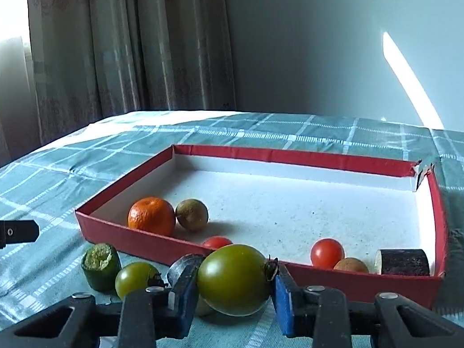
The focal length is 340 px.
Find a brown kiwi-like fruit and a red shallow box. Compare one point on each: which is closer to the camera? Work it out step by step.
Brown kiwi-like fruit: at (192, 214), depth ~ 29.9 cm
Red shallow box: at (439, 236), depth ~ 22.6 cm
Comparison: 22.6 < 29.9
Answer: red shallow box
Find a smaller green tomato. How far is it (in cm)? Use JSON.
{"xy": [136, 279], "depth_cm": 21.8}
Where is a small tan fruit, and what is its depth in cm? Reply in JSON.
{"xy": [351, 266], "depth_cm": 21.6}
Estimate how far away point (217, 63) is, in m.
1.369
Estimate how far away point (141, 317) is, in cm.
7.7
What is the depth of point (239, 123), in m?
0.638
